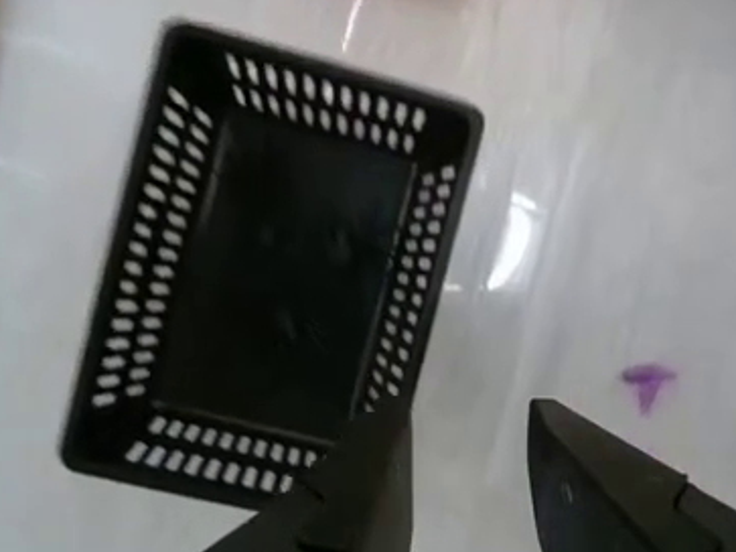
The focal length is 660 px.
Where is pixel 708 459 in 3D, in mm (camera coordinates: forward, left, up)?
(290, -159, -85)

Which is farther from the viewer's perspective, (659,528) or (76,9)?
(76,9)

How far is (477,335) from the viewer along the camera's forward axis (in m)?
0.286

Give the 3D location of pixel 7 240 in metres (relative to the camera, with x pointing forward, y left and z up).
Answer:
(0.278, 0.146, 0.014)

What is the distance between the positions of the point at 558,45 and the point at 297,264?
148mm

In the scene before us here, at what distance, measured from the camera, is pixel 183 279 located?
0.274 metres

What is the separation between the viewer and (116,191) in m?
0.280

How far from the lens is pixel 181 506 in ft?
0.922

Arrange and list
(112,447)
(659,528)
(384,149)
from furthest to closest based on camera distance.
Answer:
(384,149) > (112,447) > (659,528)

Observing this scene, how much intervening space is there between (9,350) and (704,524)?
282 millimetres

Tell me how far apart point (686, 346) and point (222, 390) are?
20.7 cm

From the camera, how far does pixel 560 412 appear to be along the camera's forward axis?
97mm

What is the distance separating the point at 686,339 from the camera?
0.290 meters

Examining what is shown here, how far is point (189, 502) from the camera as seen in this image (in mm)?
281

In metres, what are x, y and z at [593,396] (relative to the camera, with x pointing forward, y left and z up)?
(0.288, -0.102, -0.055)

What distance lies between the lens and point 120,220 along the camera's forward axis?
0.225 m

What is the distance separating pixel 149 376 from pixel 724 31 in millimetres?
291

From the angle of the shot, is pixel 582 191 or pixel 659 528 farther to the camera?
pixel 582 191

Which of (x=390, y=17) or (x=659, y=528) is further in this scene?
(x=390, y=17)

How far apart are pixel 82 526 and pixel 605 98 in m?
0.292

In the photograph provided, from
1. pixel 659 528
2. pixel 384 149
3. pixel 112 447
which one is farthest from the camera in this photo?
pixel 384 149

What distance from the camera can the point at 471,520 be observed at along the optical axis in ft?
0.938

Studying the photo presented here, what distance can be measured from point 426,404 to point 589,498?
0.696 ft
